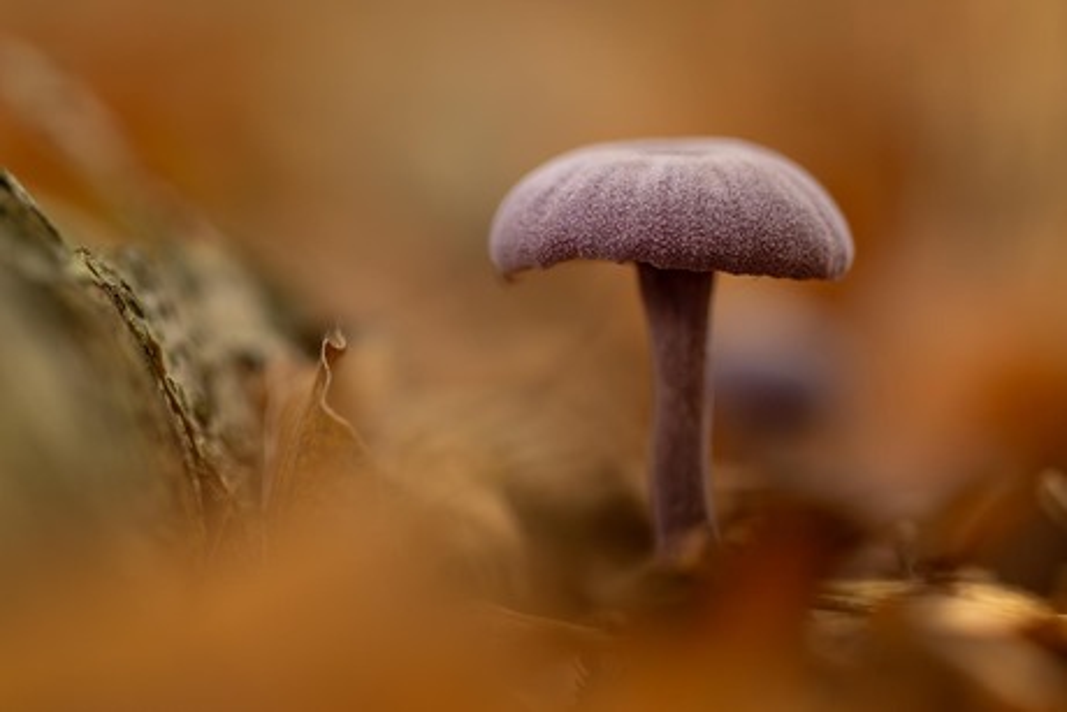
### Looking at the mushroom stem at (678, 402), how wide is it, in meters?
0.006 m

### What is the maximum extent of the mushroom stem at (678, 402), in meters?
0.033 m

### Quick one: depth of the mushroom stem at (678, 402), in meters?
0.230 m

